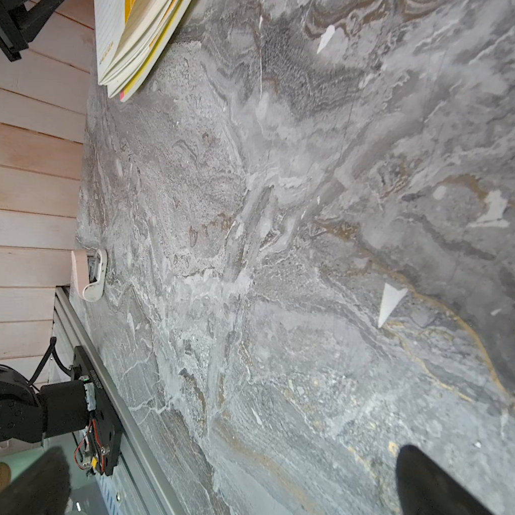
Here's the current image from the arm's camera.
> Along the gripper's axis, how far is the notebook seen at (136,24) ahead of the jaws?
Approx. 30.2 cm.
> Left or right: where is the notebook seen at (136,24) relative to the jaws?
Left.
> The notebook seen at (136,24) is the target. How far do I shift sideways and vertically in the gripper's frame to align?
Left: 9.1 cm, up: 14.0 cm.
